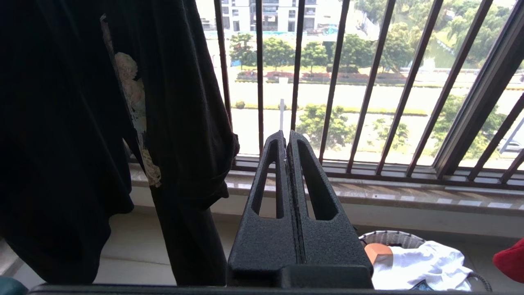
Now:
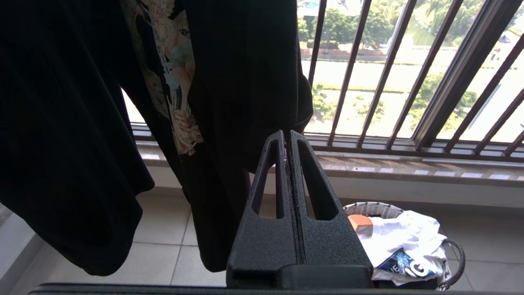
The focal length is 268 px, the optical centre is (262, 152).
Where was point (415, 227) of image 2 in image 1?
[437, 258]
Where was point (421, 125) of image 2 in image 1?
[443, 151]
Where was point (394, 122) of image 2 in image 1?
[414, 147]
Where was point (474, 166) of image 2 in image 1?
[501, 196]
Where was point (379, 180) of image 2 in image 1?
[400, 208]
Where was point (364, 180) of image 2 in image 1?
[383, 204]
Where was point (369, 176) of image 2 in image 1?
[389, 204]
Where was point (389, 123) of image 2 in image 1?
[411, 148]
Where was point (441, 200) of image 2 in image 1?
[467, 229]
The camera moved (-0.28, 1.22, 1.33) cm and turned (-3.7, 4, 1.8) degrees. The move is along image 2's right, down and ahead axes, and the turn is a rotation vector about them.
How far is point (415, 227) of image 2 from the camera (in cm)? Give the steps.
In image 1: (437, 258)
Lens distortion: small
Corrected for the turn = (437, 258) rotated by (3.7, -4, -1.8) degrees = (411, 230)
Disparity in x = 411 - 415 = -4 px, too small to triangulate
Estimated depth ≈ 86.1 cm
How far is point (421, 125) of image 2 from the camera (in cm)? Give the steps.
In image 1: (443, 151)
Lens distortion: small
Corrected for the turn = (443, 151) rotated by (3.7, -4, -1.8) degrees = (417, 129)
Disparity in x = 417 - 421 = -4 px, too small to triangulate
Estimated depth ≈ 115.9 cm
